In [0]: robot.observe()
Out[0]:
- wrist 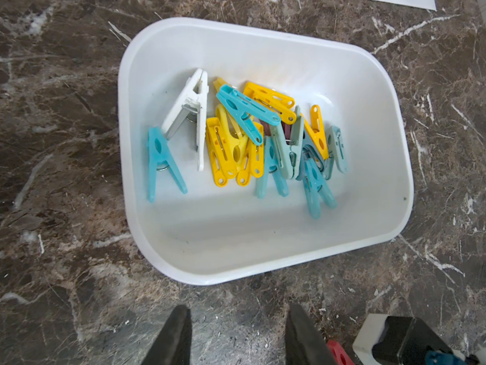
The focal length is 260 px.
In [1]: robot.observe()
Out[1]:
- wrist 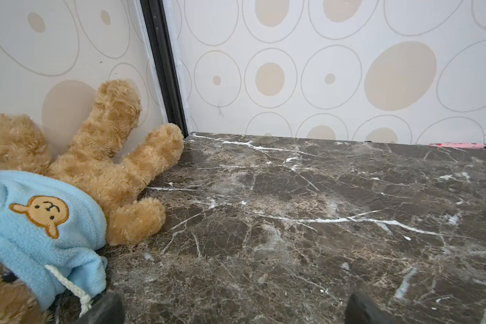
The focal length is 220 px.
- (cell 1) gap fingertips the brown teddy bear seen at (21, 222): 0.183 m.
